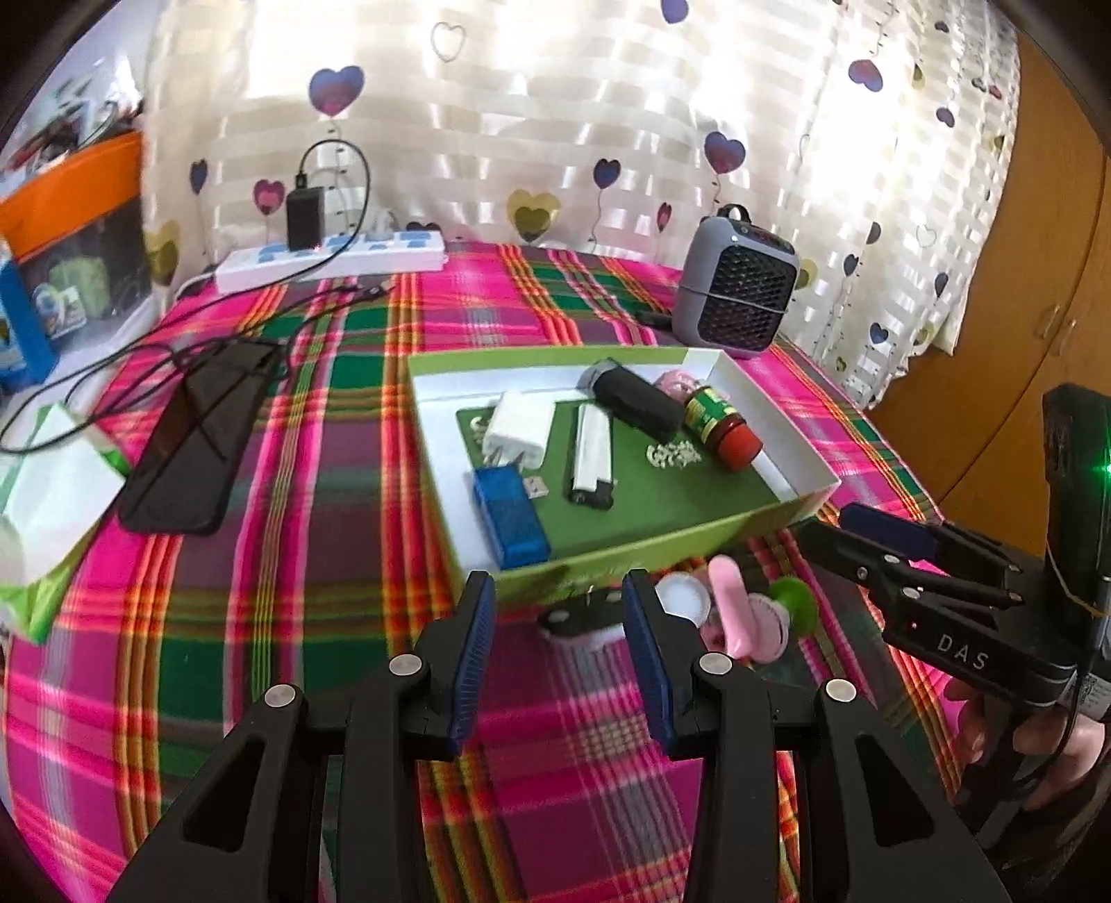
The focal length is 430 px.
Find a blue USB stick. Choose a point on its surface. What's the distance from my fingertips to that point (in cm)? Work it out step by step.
Where the fingertips would meet: pixel (553, 583), depth ≈ 13.1 cm
Blue USB stick: pixel (514, 531), depth ≈ 18.2 cm
Ahead = object depth - fingertip depth = 18.2 - 13.1 = 5.1 cm
Right of the fingertips ≈ -1.7 cm
Down from the fingertips ≈ -0.9 cm
Distance = √(ahead² + right² + down²) = √(5.1² + (-1.7)² + (-0.9)²) = 5.5 cm
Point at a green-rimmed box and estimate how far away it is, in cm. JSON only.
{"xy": [449, 383], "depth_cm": 24.8}
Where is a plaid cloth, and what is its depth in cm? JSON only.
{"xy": [321, 575], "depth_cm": 16.4}
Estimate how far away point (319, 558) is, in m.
0.168
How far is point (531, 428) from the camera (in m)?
0.225
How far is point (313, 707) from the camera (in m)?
0.064
